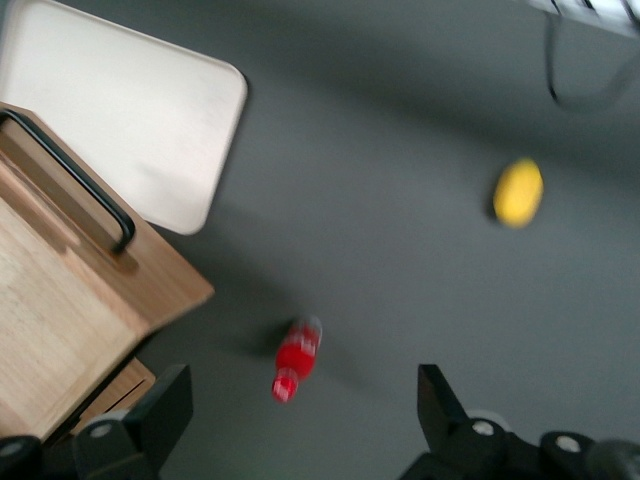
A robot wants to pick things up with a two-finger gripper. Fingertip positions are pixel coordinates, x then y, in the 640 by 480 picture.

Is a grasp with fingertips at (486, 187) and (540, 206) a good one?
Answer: Yes

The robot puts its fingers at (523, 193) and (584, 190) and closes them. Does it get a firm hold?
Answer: No

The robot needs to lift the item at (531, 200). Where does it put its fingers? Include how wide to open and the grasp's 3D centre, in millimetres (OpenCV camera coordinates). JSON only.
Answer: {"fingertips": [[484, 191], [545, 190]], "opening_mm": 85, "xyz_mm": [274, -71, 552]}

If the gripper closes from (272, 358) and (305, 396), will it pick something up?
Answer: Yes

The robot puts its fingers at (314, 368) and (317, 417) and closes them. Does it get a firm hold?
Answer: No

